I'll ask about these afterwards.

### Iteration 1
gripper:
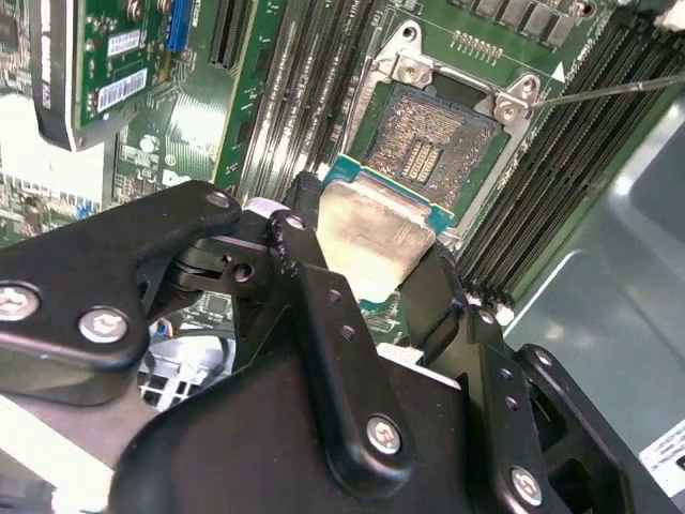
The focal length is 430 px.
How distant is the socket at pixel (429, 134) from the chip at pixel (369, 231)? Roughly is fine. Close to 3 inches.
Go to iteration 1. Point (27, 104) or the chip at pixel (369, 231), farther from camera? point (27, 104)
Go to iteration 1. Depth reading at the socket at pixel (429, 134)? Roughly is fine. It's 7 inches away.

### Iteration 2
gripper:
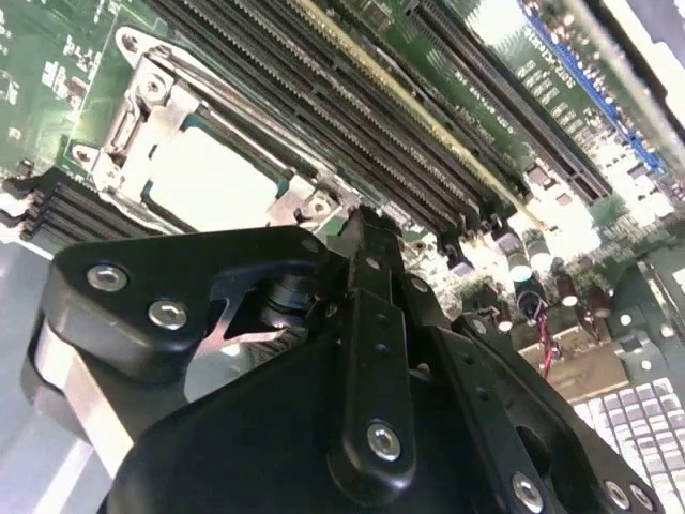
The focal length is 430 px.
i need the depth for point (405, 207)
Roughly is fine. Its depth is about 6 inches.
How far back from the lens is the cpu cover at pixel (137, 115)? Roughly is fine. Around 6 inches.
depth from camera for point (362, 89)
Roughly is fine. Point (362, 89) sits about 5 inches away.
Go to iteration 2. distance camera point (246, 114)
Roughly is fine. It's about 6 inches away.
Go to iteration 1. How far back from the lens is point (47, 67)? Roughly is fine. That's 4 inches.
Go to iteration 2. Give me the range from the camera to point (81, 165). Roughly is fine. It's about 7 inches away.
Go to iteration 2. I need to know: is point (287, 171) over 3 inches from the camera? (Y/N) Y.
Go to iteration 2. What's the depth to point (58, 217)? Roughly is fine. 7 inches or so.
